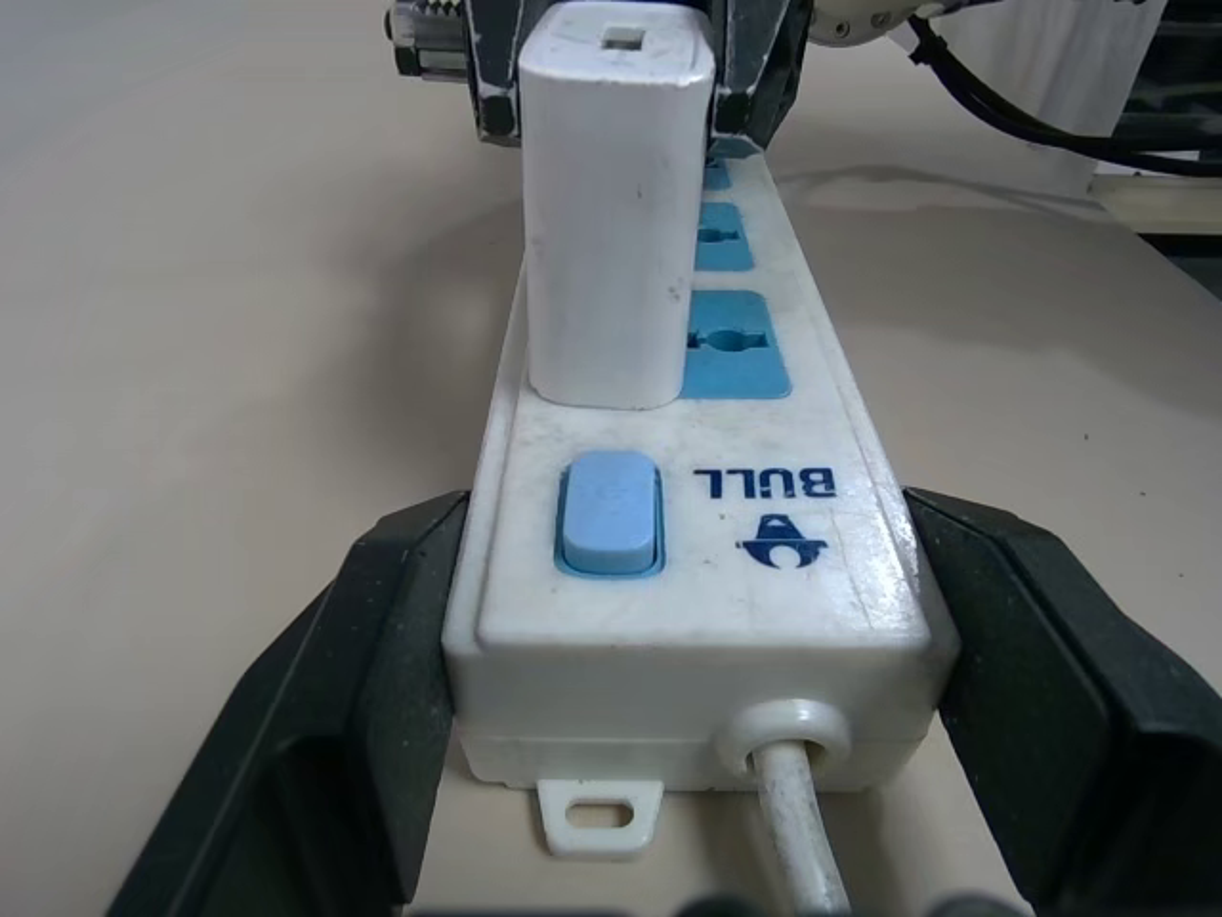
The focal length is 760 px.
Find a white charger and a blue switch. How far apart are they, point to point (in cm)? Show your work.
White charger: pixel (606, 228), depth ~ 9.2 cm
Blue switch: pixel (611, 516), depth ~ 8.9 cm
Gap in the image plane ~ 3.5 cm
Depth gap = 9.2 - 8.9 = 0.3 cm
Straight-line distance = sqrt(gap in the image plane**2 + depth gap**2) = sqrt(3.5**2 + 0.3**2) = 3.5 cm
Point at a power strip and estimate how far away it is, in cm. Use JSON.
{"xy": [762, 575], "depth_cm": 8.6}
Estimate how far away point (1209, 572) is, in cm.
13.0
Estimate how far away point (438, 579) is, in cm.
8.5
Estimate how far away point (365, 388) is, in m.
0.165
